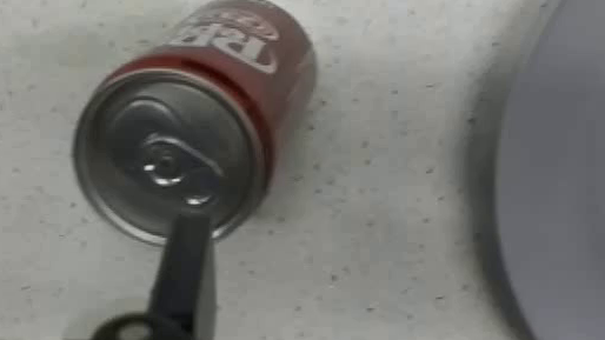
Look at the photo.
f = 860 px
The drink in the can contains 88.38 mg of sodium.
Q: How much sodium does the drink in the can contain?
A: 88.38 mg
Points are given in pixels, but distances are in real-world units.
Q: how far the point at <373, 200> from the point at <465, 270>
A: 4.7 centimeters
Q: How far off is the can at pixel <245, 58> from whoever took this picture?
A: 25.0 centimeters
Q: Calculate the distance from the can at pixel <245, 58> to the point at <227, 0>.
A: 6.8 centimeters
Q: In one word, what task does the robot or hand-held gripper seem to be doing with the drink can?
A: Grasping
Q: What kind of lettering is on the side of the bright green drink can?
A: The can is not green but dark red, and its lettering is pale.
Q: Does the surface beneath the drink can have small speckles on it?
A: Yes, it does
